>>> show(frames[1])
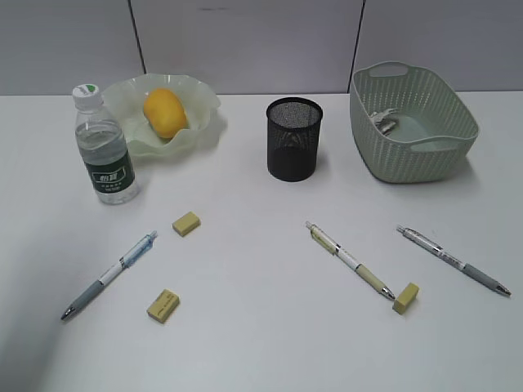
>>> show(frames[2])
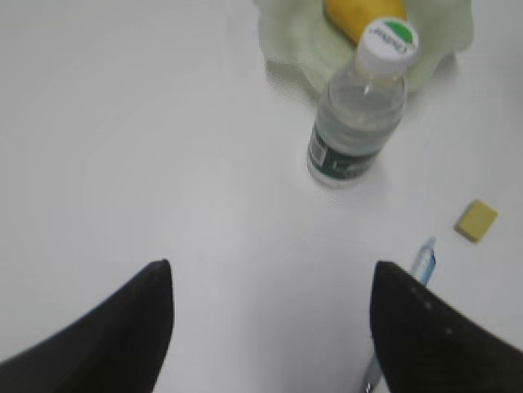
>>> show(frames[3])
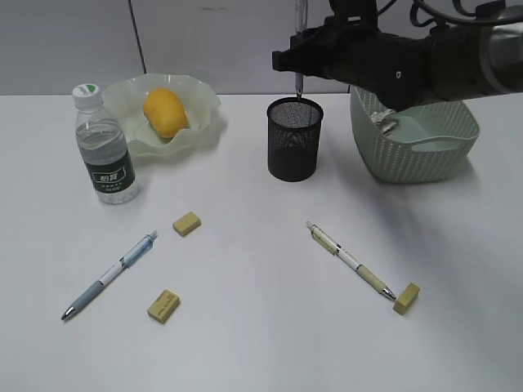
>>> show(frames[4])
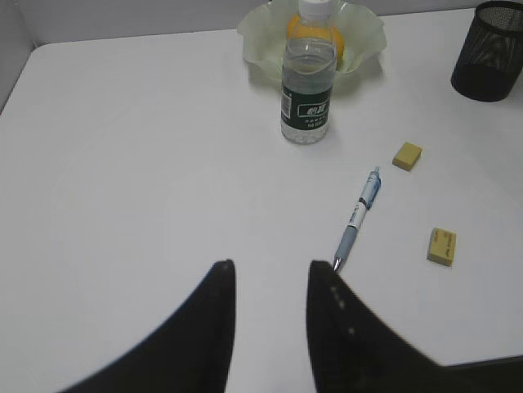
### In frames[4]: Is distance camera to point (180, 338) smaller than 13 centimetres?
Yes

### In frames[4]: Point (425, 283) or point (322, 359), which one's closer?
Point (322, 359)

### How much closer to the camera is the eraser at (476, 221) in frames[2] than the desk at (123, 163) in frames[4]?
13.9 centimetres

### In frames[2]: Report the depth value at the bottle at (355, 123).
Roughly 26.9 centimetres

